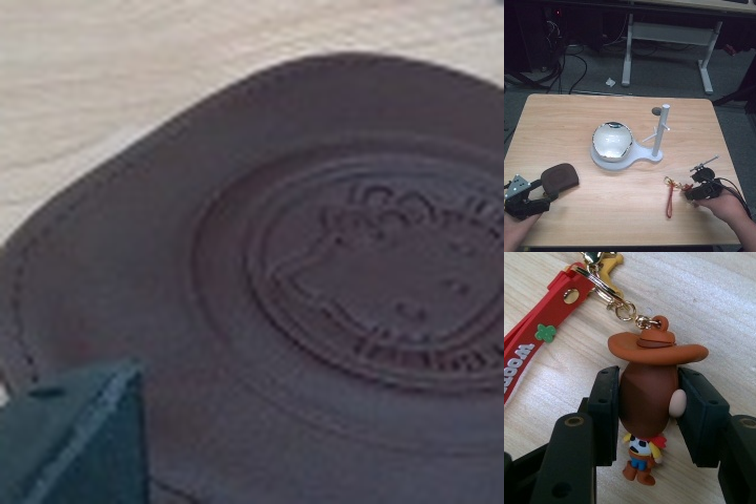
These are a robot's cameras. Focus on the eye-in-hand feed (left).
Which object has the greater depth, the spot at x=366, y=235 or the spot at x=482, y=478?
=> spot at x=366, y=235
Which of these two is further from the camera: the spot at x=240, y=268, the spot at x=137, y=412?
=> spot at x=240, y=268
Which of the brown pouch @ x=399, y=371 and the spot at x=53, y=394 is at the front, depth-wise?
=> spot at x=53, y=394
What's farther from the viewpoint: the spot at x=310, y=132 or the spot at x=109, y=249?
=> spot at x=310, y=132
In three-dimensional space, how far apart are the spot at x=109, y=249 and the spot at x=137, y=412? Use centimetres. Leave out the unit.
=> 4.9
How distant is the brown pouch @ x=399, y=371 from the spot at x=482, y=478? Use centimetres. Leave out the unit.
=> 1.8
